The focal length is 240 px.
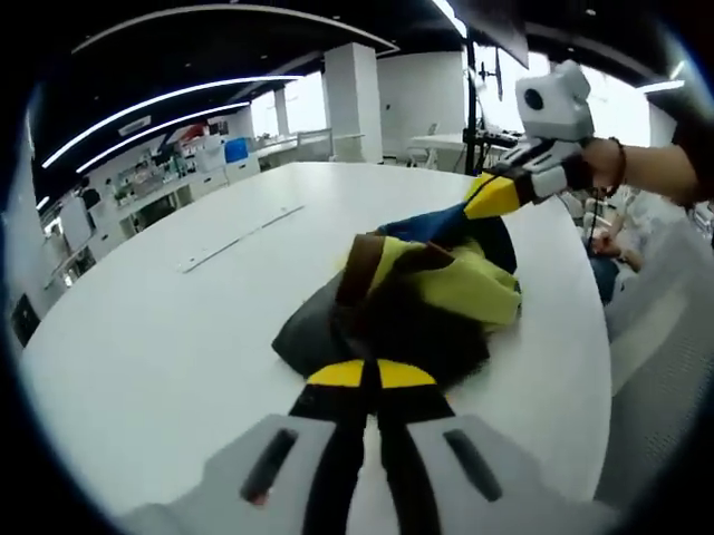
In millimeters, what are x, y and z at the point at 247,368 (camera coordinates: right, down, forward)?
(-108, 95, 177)

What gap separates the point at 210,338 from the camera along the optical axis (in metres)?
0.204

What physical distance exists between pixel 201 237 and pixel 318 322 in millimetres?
427

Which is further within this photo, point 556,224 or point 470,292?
point 556,224

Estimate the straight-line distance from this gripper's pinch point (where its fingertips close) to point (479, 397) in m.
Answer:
0.102

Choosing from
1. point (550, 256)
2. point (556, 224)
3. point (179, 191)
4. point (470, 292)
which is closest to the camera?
point (470, 292)

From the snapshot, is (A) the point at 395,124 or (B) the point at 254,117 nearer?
(A) the point at 395,124

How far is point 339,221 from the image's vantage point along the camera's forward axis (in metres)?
0.420

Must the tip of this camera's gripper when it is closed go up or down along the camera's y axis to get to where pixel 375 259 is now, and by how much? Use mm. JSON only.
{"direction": "up", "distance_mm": 53}

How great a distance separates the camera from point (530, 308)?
0.678 feet

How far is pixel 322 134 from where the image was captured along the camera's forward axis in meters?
2.440

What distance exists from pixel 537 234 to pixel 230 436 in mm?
492

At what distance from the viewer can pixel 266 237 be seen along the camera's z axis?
1.277ft

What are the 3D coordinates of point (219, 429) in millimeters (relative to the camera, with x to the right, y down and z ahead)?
(-117, 132, 123)

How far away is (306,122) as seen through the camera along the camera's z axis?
5.004m

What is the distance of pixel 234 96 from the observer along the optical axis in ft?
15.745

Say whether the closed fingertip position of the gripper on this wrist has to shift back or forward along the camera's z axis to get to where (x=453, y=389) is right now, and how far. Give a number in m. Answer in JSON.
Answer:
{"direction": "forward", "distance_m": 0.027}

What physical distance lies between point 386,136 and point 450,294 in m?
5.535

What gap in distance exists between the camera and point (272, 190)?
667 millimetres

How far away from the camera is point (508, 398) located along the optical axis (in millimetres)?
134

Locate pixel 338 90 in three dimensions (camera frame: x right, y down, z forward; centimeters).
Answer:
(-55.7, -332.2, 364.8)

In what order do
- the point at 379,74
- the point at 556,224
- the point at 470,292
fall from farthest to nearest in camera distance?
1. the point at 379,74
2. the point at 556,224
3. the point at 470,292

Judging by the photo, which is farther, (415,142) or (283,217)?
(415,142)

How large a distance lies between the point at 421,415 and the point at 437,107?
5261 mm

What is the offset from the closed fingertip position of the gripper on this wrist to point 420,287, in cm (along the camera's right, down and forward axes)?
(3.8, -3.4, 3.1)

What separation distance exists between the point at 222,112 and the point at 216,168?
17.599 ft

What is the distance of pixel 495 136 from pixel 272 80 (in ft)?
21.765
